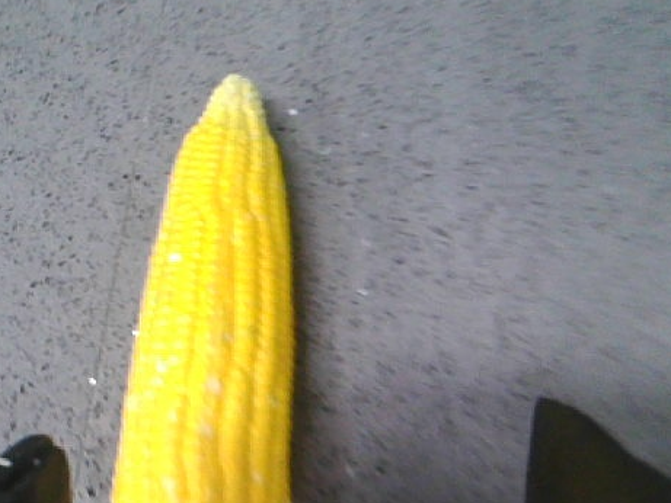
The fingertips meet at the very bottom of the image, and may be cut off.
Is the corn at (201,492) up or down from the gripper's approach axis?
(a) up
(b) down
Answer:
b
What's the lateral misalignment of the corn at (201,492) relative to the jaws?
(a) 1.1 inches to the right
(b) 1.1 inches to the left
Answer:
b
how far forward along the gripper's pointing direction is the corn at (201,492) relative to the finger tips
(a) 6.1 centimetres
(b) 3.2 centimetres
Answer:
a
